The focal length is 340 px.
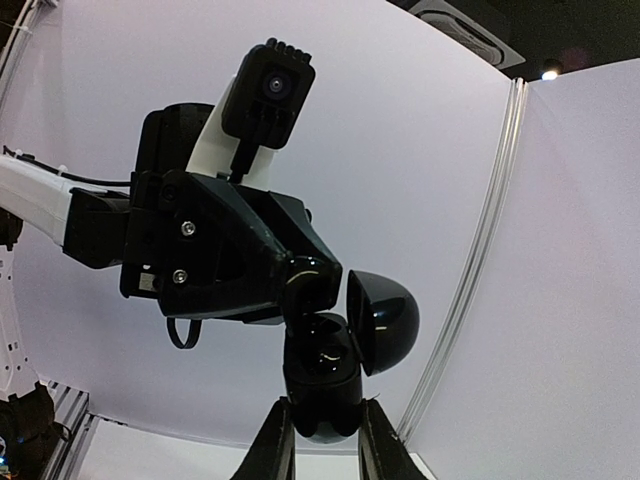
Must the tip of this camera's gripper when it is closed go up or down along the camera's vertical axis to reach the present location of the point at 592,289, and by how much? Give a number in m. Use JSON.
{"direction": "down", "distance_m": 0.030}

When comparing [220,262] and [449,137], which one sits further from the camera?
[449,137]

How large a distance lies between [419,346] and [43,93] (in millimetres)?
911

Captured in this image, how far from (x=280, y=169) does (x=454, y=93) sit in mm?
400

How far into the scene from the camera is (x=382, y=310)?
0.080 metres

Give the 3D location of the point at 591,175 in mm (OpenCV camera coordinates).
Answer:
(483, -113, 470)

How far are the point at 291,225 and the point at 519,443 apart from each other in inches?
24.10

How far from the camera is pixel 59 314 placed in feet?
1.622

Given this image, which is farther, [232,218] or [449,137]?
[449,137]

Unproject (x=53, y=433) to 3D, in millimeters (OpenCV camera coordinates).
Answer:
(-442, 321, 376)

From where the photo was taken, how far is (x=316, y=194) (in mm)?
591

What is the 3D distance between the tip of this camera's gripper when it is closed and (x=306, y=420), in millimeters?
13

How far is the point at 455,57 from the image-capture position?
0.620m

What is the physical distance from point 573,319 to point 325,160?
20.21 inches

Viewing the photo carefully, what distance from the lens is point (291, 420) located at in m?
0.087

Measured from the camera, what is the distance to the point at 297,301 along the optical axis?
0.323 ft

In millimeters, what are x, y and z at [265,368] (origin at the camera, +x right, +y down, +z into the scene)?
(-108, 249, 621)

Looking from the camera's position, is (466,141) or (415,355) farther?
(415,355)

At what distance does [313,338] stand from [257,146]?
11.4 centimetres

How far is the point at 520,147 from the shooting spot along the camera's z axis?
0.654 metres

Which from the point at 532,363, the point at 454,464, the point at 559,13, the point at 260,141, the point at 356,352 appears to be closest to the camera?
the point at 356,352

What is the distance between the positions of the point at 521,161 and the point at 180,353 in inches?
31.39

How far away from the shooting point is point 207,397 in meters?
0.598

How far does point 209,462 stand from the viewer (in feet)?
1.638

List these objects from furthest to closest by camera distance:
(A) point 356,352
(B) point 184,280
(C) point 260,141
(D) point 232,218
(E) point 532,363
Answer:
(E) point 532,363 → (C) point 260,141 → (B) point 184,280 → (D) point 232,218 → (A) point 356,352

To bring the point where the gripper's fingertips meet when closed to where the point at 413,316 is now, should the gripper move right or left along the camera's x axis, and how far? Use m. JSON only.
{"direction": "right", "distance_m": 0.022}

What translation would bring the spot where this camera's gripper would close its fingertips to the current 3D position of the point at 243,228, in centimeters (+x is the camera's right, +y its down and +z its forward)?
(-2.6, -5.6, 1.5)
